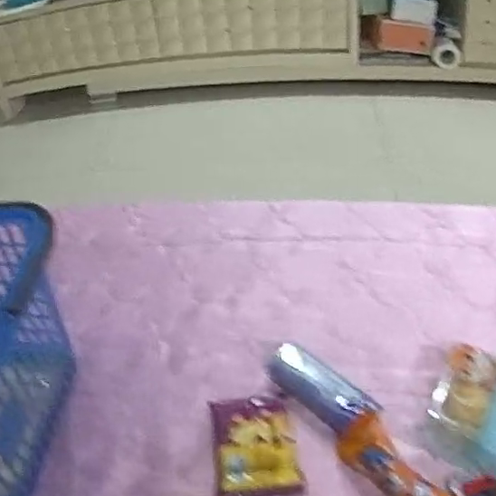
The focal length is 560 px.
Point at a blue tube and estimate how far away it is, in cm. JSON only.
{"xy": [317, 390], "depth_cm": 35.0}
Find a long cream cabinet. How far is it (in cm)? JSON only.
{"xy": [226, 14], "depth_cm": 135.2}
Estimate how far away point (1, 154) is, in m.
1.51
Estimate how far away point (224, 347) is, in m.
0.40
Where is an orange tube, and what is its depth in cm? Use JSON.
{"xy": [397, 485], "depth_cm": 29.6}
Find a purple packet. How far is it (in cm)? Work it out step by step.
Location: (252, 449)
Opposite edges: (213, 454), (296, 442)
Apparent size = sqrt((296 - 213)^2 + (454 - 442)^2) = 84 px
True size ≈ 5.2 cm
Depth = focal length * true size / apparent size = 560 * 5.2 / 84 = 34.7 cm
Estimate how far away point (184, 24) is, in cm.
138.0
